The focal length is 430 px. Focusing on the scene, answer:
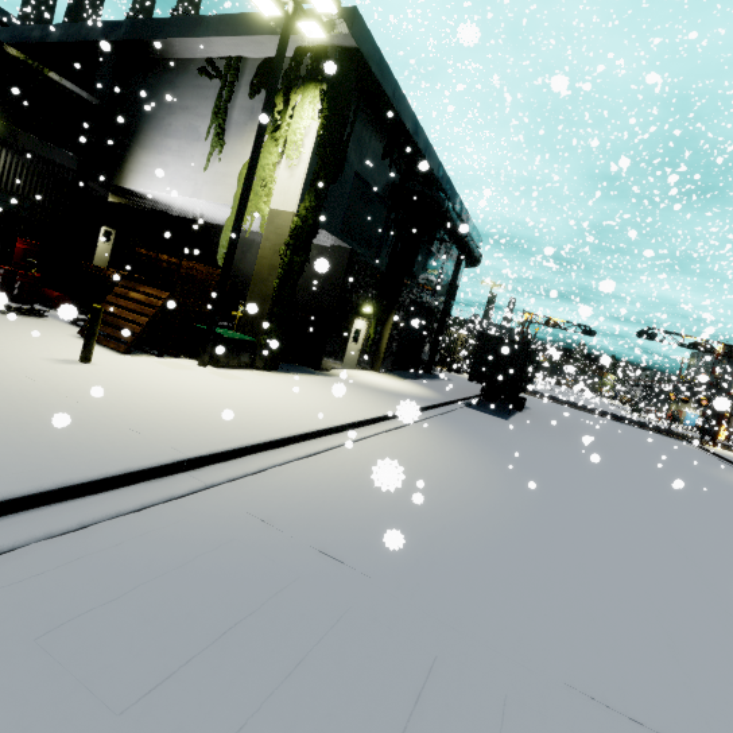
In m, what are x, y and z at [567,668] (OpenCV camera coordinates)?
(1.81, 2.70, 3.95)

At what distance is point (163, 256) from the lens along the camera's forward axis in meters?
12.2

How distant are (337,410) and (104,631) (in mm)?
7880

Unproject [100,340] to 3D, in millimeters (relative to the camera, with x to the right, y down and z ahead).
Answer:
(-6970, -707, 11378)

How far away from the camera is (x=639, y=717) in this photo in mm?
3601

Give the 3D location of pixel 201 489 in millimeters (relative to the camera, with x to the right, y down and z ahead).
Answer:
(-2017, 1499, 5367)

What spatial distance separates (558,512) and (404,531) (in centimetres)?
416

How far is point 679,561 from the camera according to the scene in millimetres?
7523

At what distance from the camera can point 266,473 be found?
6461 millimetres

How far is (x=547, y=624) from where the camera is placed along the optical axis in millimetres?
4540

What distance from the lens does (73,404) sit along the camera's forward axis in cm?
633

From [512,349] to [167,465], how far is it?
17.1 m

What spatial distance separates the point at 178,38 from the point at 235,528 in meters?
16.8

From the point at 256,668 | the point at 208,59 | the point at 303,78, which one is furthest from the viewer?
the point at 208,59

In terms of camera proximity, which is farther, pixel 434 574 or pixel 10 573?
pixel 434 574

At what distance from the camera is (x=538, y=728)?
10.6 feet

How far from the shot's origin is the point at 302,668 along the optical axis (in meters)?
3.17

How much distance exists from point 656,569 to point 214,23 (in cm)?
1845

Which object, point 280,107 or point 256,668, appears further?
point 280,107

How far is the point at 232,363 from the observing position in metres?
12.4

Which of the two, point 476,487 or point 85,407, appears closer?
point 85,407

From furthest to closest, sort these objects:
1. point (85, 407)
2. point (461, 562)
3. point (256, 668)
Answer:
point (85, 407), point (461, 562), point (256, 668)

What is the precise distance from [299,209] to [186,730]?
1247cm
